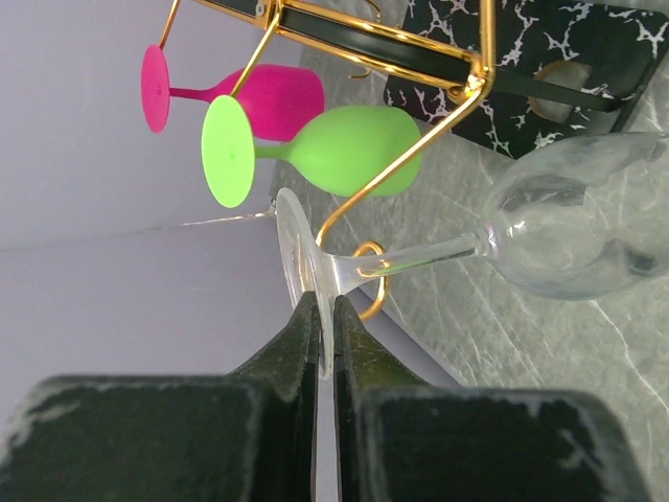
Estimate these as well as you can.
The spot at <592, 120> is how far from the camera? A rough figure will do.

35 cm

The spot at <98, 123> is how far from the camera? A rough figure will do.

52 cm

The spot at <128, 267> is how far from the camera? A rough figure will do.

57 cm

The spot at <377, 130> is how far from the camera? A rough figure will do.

33 cm

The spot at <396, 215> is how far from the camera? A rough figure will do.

56 cm

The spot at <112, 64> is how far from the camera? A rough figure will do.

50 cm

